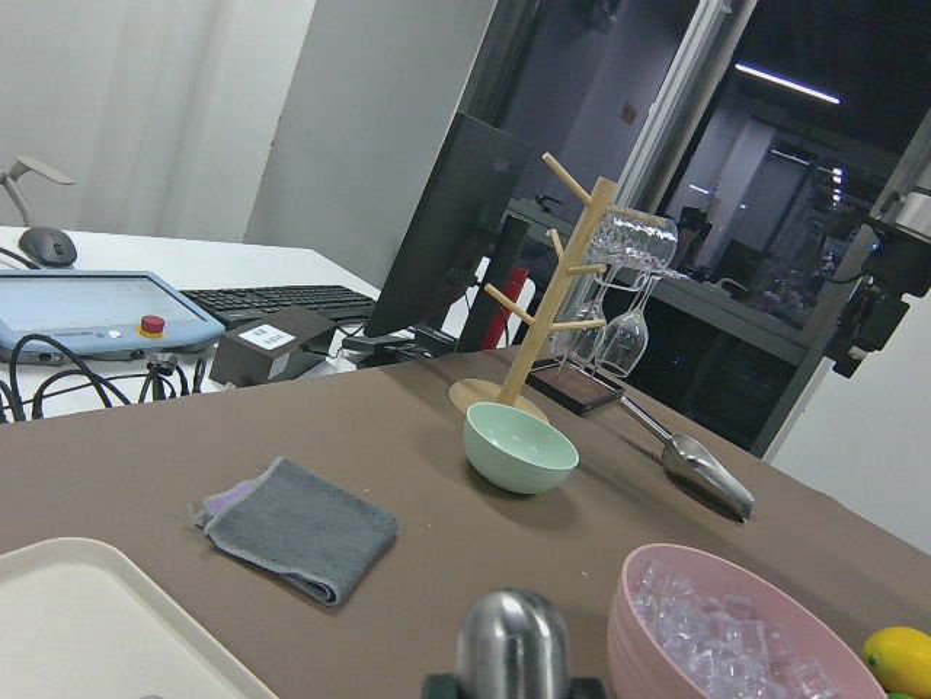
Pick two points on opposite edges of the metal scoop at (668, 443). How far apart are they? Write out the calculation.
Actual span ≈ 24.1 cm
Endpoints: (622, 396), (745, 520)
Span in pixels = sqrt((745 - 622)^2 + (520 - 396)^2) = 175 px
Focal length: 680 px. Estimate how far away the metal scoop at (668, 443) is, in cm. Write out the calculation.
Depth = focal length * actual span / span in pixels = 680 * 24.1 / 175 = 93.6 cm
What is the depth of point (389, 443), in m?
0.73
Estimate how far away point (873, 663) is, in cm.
65.0
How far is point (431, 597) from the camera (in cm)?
52.6
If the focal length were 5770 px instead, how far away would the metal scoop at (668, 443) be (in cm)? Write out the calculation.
Depth = focal length * actual span / span in pixels = 5770 * 24.1 / 175 = 794.6 cm
